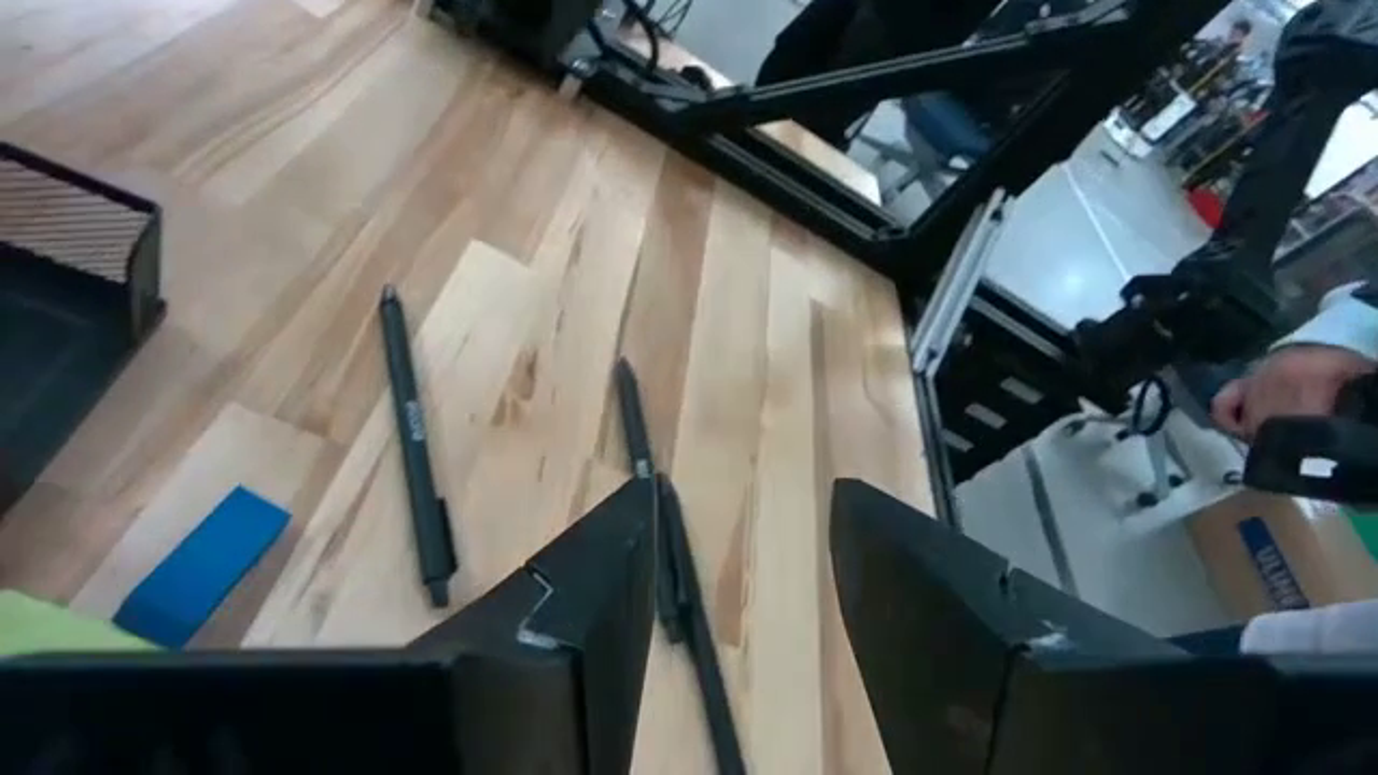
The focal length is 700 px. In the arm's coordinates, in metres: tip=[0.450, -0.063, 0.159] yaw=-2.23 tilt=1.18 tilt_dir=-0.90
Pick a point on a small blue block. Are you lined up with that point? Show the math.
Small blue block: at (175, 599)
Spot straight below the gripper: below the picture
Offset right in the picture ≈ -0.093 m
Offset up in the picture ≈ 0.035 m
Picture right, in the arm's axes = (cos(yaw), sin(yaw)) = (cos(-2.23), sin(-2.23)) = (-0.612, -0.790)
Picture up, in the arm's axes = (-sin(yaw), cos(yaw)) = (0.790, -0.612)
Move = offset right * picture right + offset up * picture up = -0.093 * (-0.612, -0.790) + 0.035 * (0.790, -0.612) = (0.085, 0.052) m
New position = tip + move = (0.450, -0.063) + (0.085, 0.052) = (0.535, -0.011) m
Distance to move = sqrt(0.085^2 + 0.052^2) = 0.100 m
Lined up (within 0.02 m)? 0.100 >= 0.02, so no
